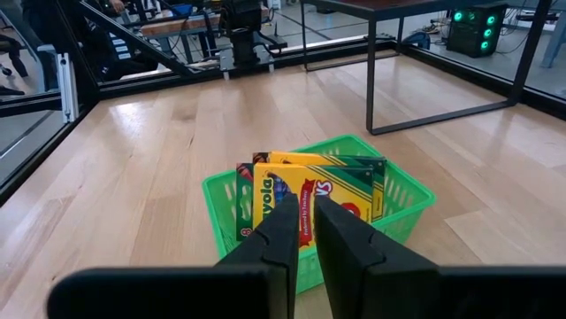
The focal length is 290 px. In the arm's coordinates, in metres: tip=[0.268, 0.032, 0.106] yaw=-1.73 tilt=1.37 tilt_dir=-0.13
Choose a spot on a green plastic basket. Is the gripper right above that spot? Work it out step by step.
Green plastic basket: at (402, 199)
Going straight down, the gripper lands: below the image
Offset right in the image ≈ 0.073 m
Offset up in the image ≈ 0.091 m
Image right, in the arm's axes = (cos(yaw), sin(yaw)) = (cos(-1.73), sin(-1.73)) = (-0.159, -0.987)
Image up, in the arm's axes = (-sin(yaw), cos(yaw)) = (0.987, -0.159)
Move = offset right · image right + offset up · image up = 0.073 · (-0.159, -0.987) + 0.091 · (0.987, -0.159) = (0.078, -0.087) m
New position = tip + move = (0.268, 0.032) + (0.078, -0.087) = (0.346, -0.055) m
Distance to move = √(0.078² + (-0.087)²) = 0.117 m
Lined up (within 0.02 m)? 0.117 ≥ 0.02, so no
